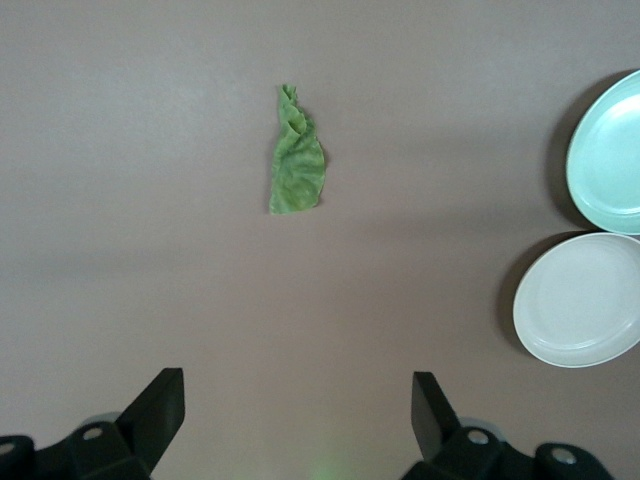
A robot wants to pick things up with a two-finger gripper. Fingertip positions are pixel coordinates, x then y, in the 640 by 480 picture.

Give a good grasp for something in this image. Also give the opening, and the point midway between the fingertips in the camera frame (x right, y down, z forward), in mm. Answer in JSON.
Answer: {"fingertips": [[266, 150], [332, 158]], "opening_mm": 81, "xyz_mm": [-28, -108, 469]}

